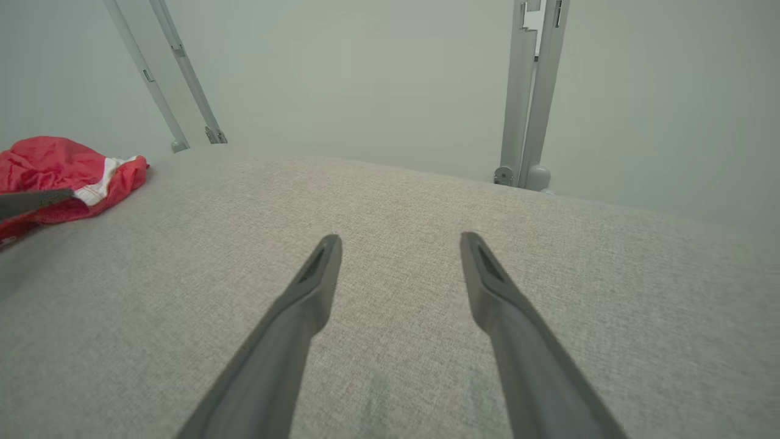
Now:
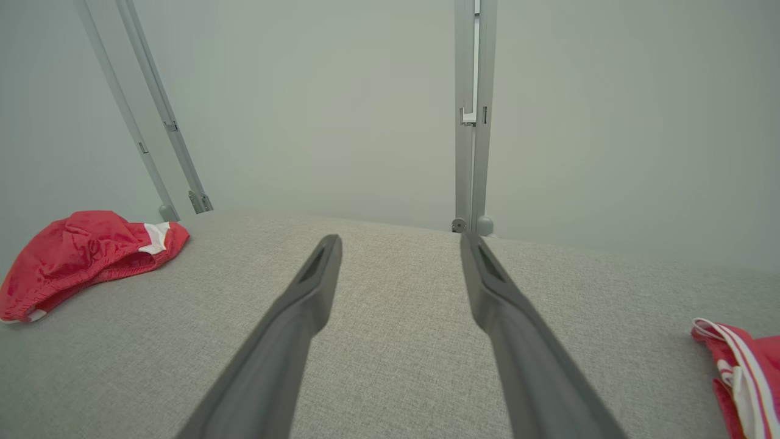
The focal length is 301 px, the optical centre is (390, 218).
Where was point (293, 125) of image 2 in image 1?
[303, 43]
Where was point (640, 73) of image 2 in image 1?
out of view
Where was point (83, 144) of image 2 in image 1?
[80, 70]
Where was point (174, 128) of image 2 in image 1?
[182, 53]
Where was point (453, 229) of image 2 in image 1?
[496, 180]
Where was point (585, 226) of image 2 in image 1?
[685, 187]
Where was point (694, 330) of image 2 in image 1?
out of view
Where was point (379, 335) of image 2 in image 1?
[341, 357]
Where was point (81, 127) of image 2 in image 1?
[76, 49]
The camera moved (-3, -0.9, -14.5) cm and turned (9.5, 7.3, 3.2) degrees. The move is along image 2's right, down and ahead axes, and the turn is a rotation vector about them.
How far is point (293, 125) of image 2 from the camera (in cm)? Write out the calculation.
Same point in image 1: (303, 43)
Lens distortion: small
Corrected for the turn = (303, 43) rotated by (-9.5, -7.3, -3.2) degrees = (260, 104)
Parallax in x = 260 - 293 = -33 px
Pixels from centre = 260 - 390 = -130 px
Depth = (focal length × move right - pixels from centre × move ahead) / parallax = (301 × (-3) - (-130) × (-14.5)) / (-33) = (-903 - 1885) / (-33) = -2788 / (-33) = 84.5 cm
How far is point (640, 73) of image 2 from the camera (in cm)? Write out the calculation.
Same point in image 1: out of view, so can't triangulate
Estimated depth ≈ 50.9 cm
